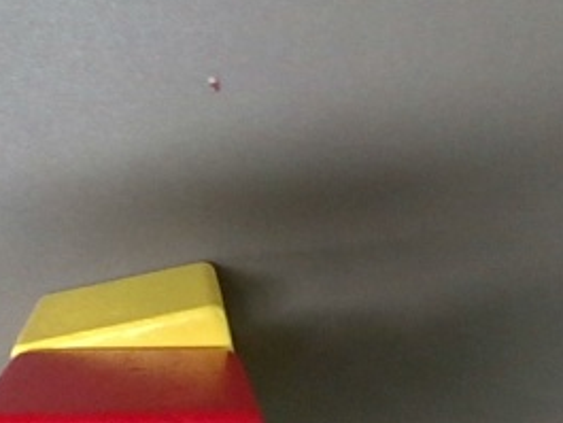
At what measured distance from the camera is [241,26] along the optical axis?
22.2cm

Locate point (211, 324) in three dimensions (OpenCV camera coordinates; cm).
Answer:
(-1.6, 2.5, 18.7)

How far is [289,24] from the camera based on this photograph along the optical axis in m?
0.224

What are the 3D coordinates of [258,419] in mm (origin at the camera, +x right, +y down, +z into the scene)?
(-4, 34, 136)

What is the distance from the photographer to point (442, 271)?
0.794ft

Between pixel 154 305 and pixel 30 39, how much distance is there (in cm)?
8.0

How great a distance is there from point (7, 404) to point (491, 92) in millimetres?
159

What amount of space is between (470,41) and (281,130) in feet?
0.187

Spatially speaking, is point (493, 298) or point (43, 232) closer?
point (43, 232)

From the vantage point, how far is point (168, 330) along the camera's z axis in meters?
0.183

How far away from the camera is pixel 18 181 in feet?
0.719

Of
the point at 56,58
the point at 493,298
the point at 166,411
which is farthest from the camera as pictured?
the point at 493,298

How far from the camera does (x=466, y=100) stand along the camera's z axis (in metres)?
0.235

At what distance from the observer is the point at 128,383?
0.488 ft

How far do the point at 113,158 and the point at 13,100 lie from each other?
31 millimetres

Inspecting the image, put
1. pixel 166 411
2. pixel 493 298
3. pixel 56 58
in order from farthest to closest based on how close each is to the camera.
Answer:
1. pixel 493 298
2. pixel 56 58
3. pixel 166 411

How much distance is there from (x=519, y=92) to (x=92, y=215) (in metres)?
0.123

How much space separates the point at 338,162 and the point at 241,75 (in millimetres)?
36

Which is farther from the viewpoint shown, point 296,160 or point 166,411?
point 296,160

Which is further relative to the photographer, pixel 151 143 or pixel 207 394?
pixel 151 143

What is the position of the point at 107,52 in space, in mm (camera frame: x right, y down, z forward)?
(-47, -43, 218)

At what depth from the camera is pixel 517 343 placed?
0.817 ft

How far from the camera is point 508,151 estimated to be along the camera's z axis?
240mm
